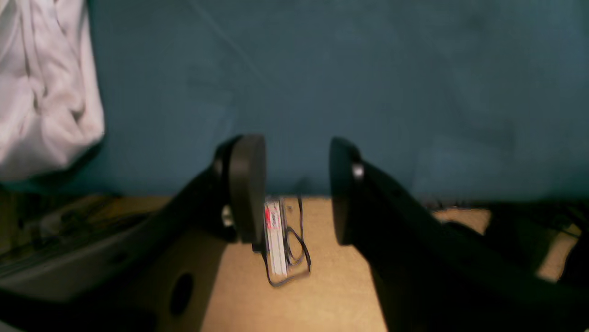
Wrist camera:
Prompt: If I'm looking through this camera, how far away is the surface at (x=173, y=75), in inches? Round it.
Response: The surface at (x=173, y=75) sits about 7 inches away.

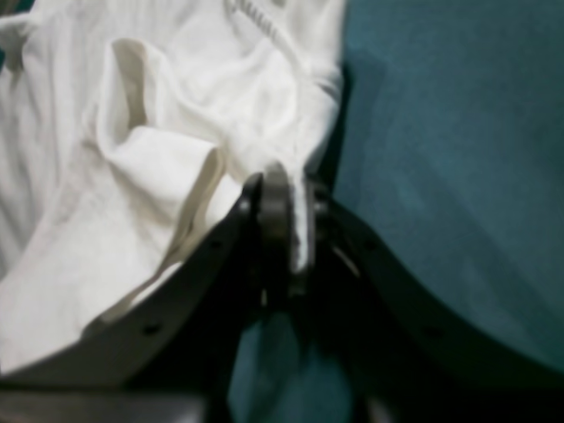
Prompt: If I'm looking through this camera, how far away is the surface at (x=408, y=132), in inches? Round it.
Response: The surface at (x=408, y=132) sits about 5 inches away.

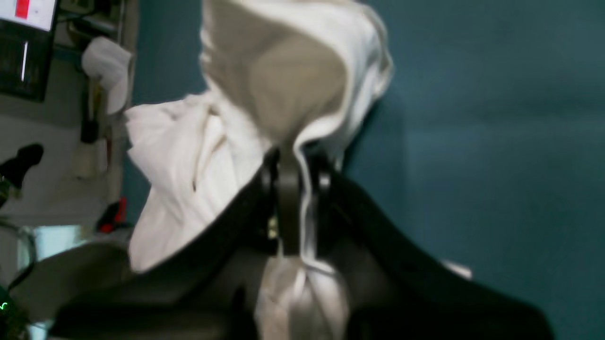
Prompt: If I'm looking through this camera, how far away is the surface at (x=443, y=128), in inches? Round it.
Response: The surface at (x=443, y=128) sits about 5 inches away.

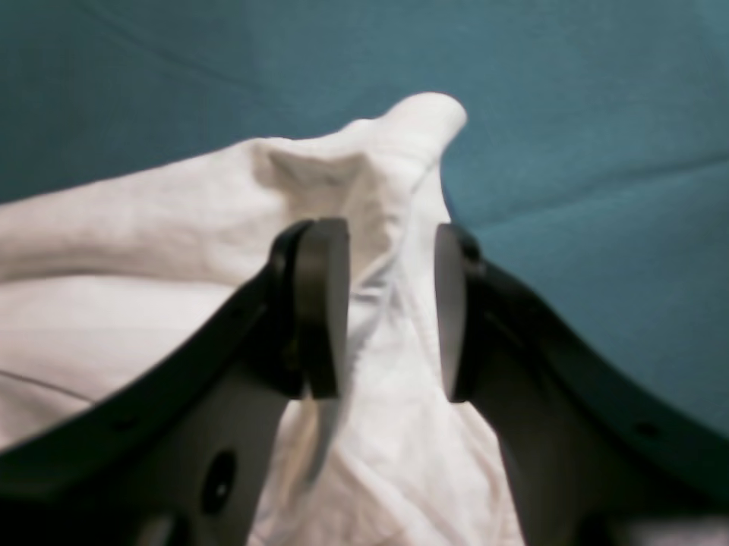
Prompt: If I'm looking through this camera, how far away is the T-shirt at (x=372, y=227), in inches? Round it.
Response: The T-shirt at (x=372, y=227) sits about 5 inches away.

